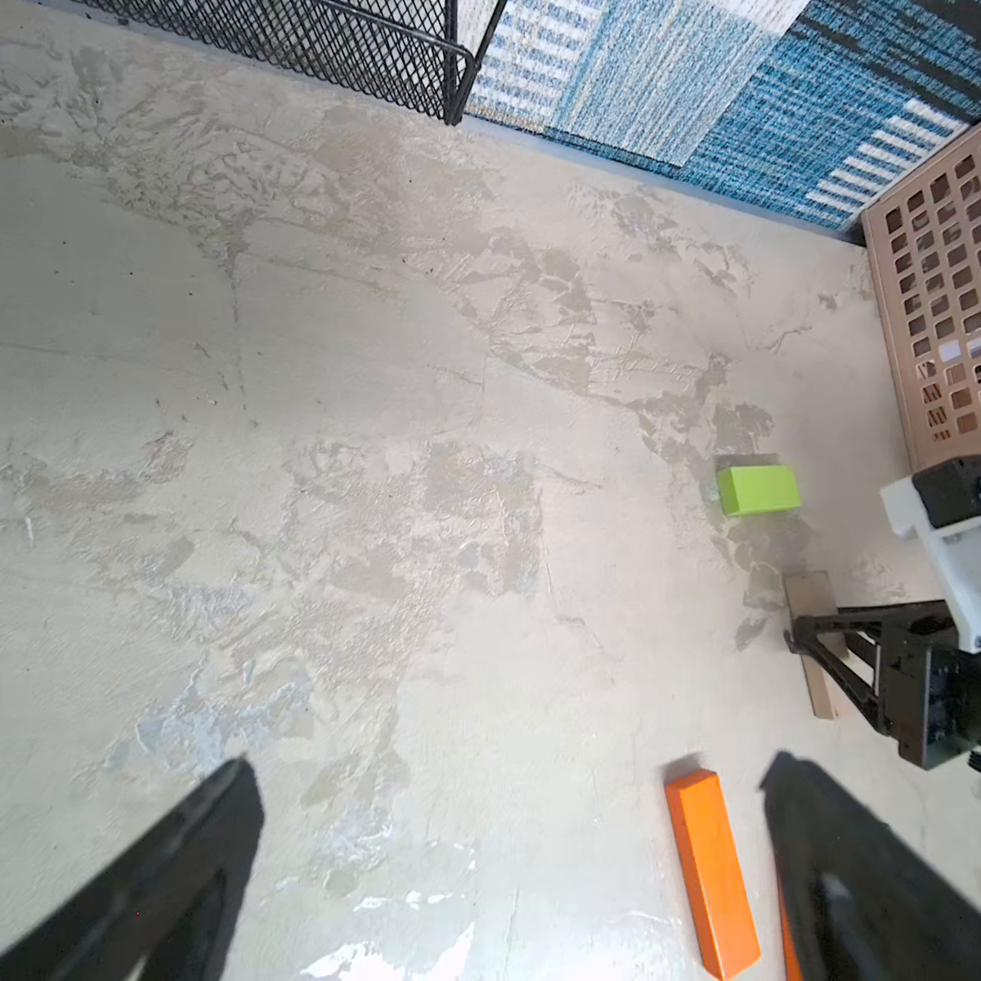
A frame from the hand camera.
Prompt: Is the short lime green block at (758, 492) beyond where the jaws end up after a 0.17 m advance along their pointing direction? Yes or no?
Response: Yes

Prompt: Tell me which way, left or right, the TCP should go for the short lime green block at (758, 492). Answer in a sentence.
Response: I'm going with right.

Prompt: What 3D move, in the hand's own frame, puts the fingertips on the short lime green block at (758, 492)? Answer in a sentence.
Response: It's 0.154 m to the right, 0.091 m down and 0.270 m forward.

